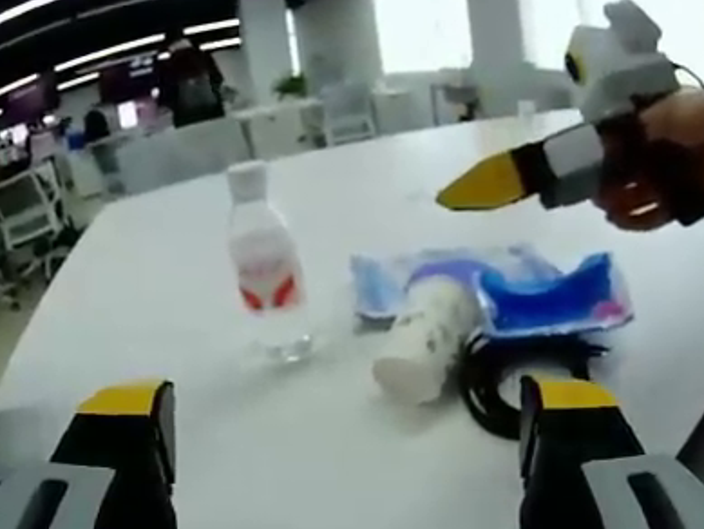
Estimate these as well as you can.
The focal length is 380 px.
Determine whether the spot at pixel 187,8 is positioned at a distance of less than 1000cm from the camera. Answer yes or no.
yes
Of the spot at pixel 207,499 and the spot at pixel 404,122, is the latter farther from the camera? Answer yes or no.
yes
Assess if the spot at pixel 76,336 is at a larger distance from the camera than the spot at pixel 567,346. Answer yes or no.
yes
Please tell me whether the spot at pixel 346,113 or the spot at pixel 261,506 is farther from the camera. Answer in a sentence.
The spot at pixel 346,113 is deeper.
